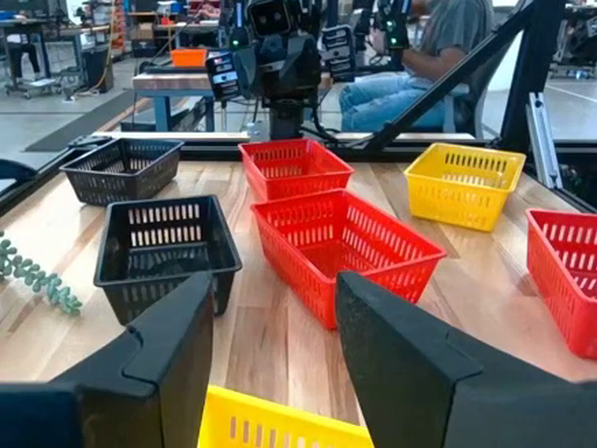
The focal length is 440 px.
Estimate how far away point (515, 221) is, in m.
0.519
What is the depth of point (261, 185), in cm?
53.2
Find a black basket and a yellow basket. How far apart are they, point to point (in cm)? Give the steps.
Black basket: at (138, 178), depth ≈ 55.3 cm
Yellow basket: at (470, 194), depth ≈ 48.3 cm
Offset in the image plane ≈ 38.1 cm
Depth offset = 55.3 − 48.3 = 7.0 cm
Total distance = √(offset in the image plane² + depth offset²) = √(38.1² + 7.0²) = 38.7 cm
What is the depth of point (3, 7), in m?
3.722
